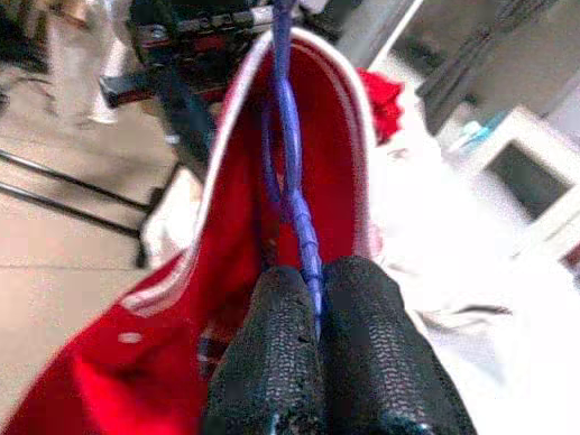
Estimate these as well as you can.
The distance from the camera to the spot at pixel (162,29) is 0.188 metres.
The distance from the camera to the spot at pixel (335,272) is 0.085 metres.
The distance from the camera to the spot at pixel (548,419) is 0.463 metres.
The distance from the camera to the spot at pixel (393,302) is 0.075 metres.
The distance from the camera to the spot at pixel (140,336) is 0.199 metres.
